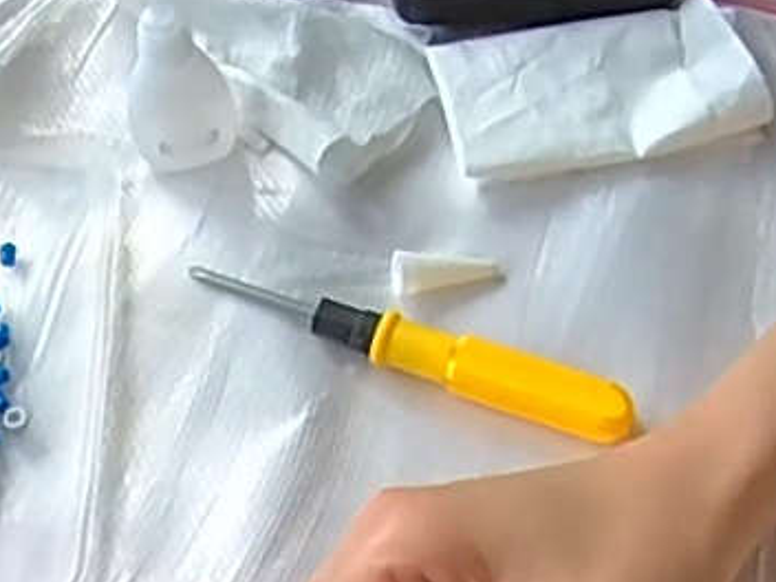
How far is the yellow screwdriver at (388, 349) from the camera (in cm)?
38.4
